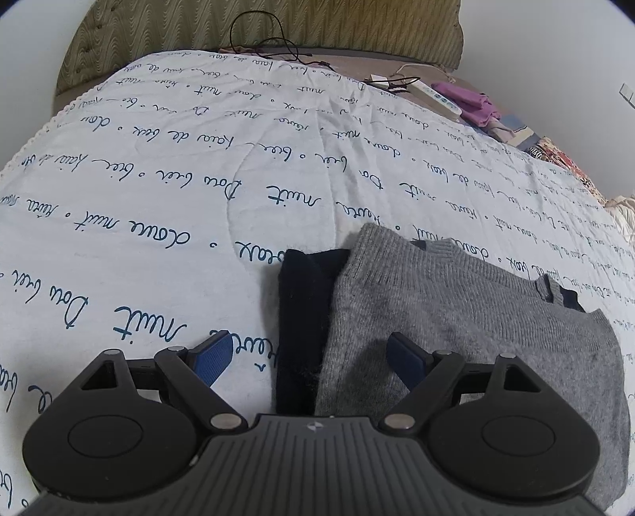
Query: From the camera, how far is pixel 417,47? I need it in mm.
Result: 1069 millimeters
Query: Estimate the distance between the camera and pixel 470,71. I need it in mm.
Result: 1462 millimeters
Query: For this image, is pixel 307,107 less than 630 millimeters away from the camera? True or false?
Result: True
Query: Give the 3D distance separating pixel 307,107 and pixel 371,43. I need it in mm.
Result: 873 millimeters
Query: Find the distance between pixel 135,91 and the camera. I need it in mm.
Result: 288 millimeters
Query: Find the depth of pixel 371,43. I need it in mm.
Result: 889 millimeters
